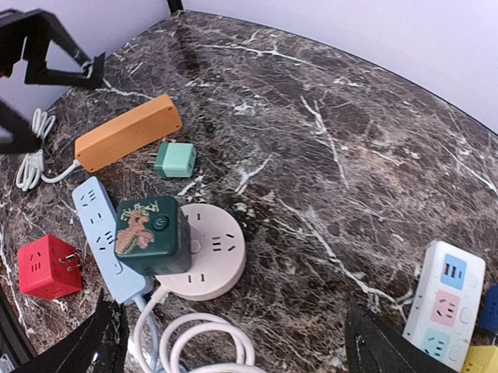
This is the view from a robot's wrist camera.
Query: Asked which side of the dark green square plug block at (152,228) the red cube at (49,260) is on, which answer would be a lie, left or right?
Result: right
Query: With x increasing to the right across the image, is the x-coordinate of the dark green square plug block at (152,228) less than that of the red cube at (49,260)?
Result: no
